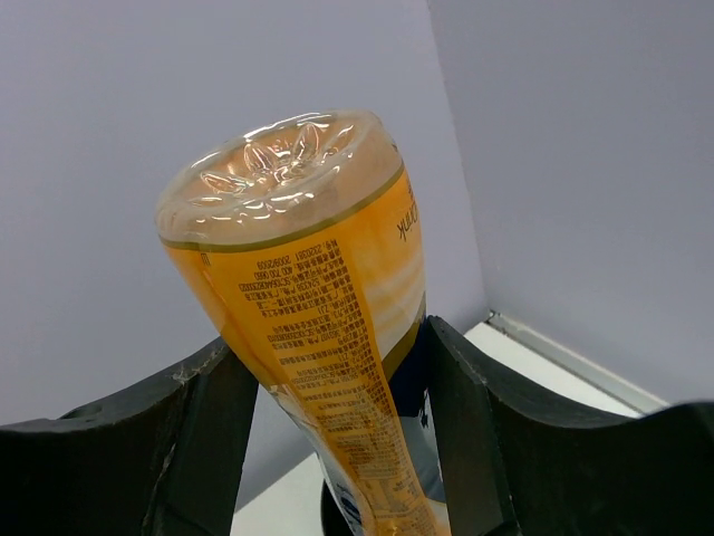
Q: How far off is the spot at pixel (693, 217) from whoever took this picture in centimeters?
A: 42.5 cm
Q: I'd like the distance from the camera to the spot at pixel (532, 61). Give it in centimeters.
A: 48.0 cm
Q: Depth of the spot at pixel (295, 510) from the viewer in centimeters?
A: 60.6 cm
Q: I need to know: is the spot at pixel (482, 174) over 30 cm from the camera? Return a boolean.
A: True
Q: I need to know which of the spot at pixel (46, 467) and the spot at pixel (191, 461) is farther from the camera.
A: The spot at pixel (191, 461)
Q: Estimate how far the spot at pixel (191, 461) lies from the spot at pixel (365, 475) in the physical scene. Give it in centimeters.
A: 5.9 cm
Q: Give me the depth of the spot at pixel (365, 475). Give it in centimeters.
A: 12.8 cm
